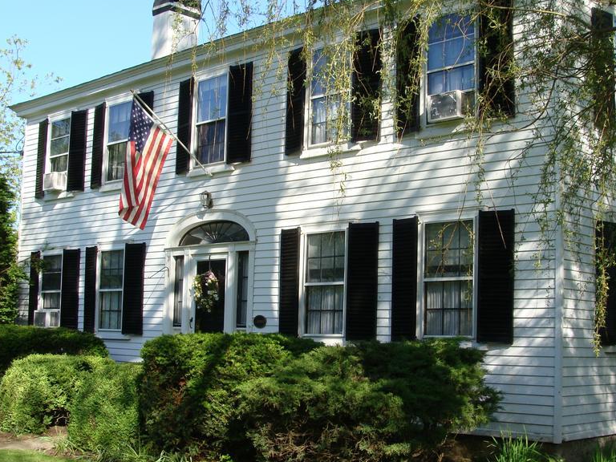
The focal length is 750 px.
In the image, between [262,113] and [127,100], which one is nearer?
[262,113]

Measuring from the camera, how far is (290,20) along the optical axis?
7490 millimetres

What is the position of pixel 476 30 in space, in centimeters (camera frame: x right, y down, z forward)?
(207, -247, 921)

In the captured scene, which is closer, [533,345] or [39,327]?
[533,345]

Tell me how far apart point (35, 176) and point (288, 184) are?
8.03 meters

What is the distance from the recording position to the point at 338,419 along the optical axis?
7.48 metres

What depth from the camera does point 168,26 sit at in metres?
15.9

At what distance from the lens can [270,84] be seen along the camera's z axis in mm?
12481

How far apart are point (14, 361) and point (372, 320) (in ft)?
18.1

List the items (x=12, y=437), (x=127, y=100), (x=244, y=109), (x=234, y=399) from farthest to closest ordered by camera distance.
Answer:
(x=127, y=100), (x=244, y=109), (x=12, y=437), (x=234, y=399)

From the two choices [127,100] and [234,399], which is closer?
[234,399]

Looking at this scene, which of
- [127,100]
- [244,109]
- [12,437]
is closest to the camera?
[12,437]

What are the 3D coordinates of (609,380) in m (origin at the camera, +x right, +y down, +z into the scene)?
(4.02, 1.99, 10.05)

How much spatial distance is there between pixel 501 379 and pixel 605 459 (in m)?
1.83

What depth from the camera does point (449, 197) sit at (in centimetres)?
1038

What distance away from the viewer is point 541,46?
24.7 feet

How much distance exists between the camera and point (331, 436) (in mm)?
7429

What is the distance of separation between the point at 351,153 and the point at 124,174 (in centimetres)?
444

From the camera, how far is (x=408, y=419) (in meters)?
7.32

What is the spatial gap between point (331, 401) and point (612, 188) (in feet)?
11.6

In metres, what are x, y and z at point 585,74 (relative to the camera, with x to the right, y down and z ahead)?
(2.75, -1.55, 7.45)

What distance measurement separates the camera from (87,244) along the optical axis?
16.1m

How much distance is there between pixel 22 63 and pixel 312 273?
24.7 metres
